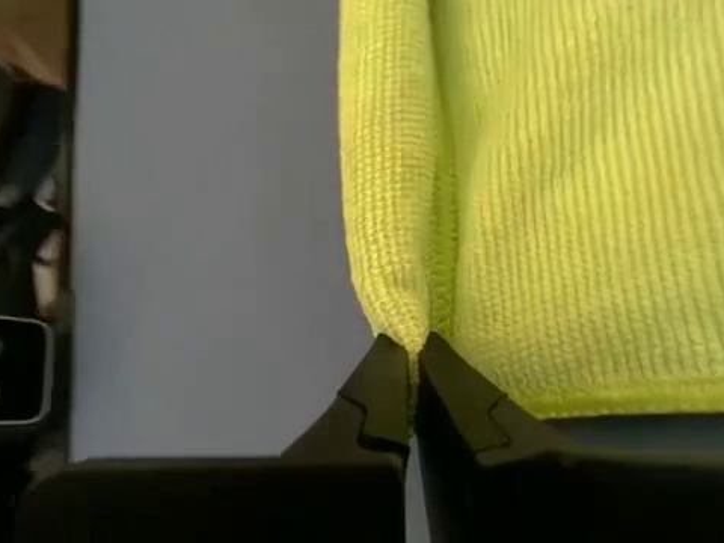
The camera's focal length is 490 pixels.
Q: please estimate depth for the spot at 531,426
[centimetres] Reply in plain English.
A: From the lens, the spot at 531,426 is about 6.6 cm away.
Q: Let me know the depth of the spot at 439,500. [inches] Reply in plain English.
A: Looking through the camera, the spot at 439,500 is about 3.0 in away.
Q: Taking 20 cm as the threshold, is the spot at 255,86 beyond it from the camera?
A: No.
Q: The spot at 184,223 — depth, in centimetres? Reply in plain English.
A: Seen from the camera, the spot at 184,223 lies at a depth of 15.2 cm.
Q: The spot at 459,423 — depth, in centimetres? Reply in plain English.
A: Relative to the camera, the spot at 459,423 sits at a depth of 6.7 cm.
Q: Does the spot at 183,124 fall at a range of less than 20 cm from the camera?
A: Yes.
